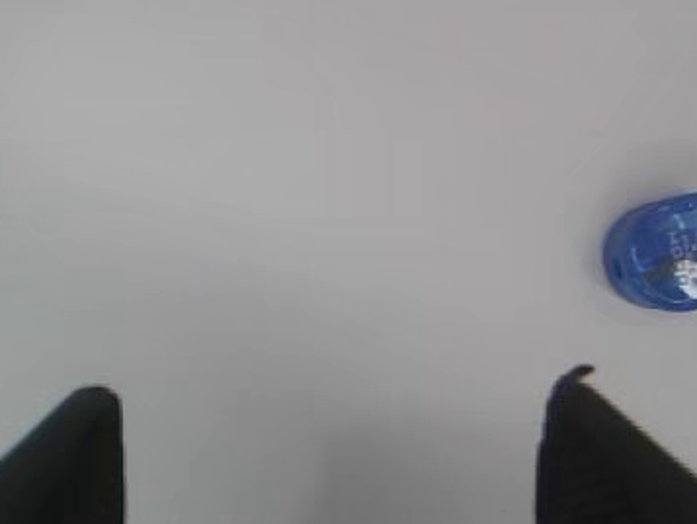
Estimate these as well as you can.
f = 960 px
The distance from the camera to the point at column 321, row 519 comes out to 0.321 m.
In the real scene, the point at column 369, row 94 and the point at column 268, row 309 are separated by 0.080 m, point to point.
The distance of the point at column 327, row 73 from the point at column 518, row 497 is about 0.155 m.
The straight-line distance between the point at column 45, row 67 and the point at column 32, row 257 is 0.062 m.
